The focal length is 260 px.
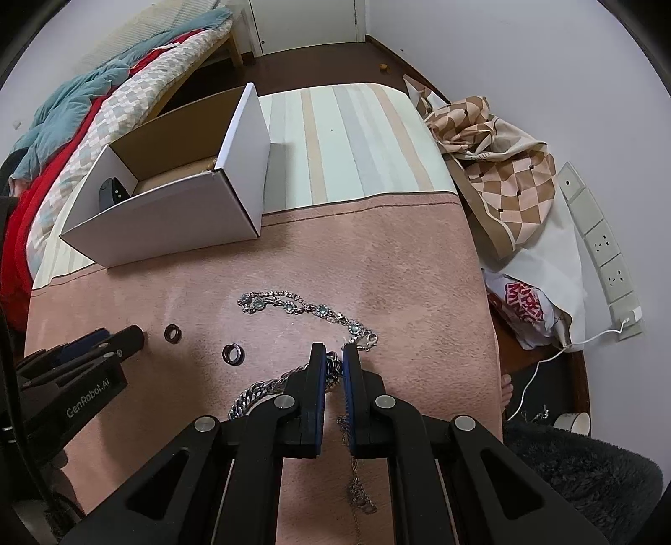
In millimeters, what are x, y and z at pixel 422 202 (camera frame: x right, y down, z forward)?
(68, -63, 183)

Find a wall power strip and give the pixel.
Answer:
(604, 251)

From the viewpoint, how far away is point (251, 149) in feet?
0.531

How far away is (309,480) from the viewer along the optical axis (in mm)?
118

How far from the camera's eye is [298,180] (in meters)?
0.199

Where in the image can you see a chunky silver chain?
(260, 390)

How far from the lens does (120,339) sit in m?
0.127

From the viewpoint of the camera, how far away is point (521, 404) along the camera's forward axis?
1.435 ft

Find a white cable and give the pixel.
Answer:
(533,377)

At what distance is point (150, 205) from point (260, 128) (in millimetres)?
114

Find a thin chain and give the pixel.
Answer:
(357, 481)

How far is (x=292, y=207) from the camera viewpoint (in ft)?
0.621

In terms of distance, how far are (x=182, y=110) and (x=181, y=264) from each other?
145 mm

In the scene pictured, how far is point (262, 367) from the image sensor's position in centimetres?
14.6

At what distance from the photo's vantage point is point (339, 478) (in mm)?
118

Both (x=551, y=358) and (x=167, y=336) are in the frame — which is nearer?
(x=167, y=336)

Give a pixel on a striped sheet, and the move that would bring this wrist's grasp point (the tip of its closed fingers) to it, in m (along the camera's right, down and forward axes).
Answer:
(357, 138), offset (0.021, -0.173, 0.085)

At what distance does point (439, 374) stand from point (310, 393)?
3.60 inches

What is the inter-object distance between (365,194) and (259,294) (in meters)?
0.108

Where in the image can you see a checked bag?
(503, 176)

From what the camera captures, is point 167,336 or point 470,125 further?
point 470,125

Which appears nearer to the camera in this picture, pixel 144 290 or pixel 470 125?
pixel 144 290

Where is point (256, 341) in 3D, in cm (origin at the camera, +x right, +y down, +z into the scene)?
(-4.8, 3.5, 15.3)
